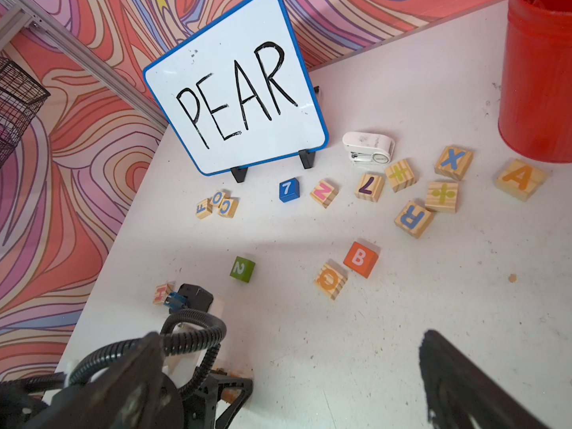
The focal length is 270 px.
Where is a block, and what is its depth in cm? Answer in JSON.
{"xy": [521, 179], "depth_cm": 27.4}
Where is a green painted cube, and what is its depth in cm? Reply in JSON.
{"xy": [242, 271], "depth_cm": 40.6}
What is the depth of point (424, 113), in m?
0.385
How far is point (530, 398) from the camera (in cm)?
21.4
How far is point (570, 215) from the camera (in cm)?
25.2
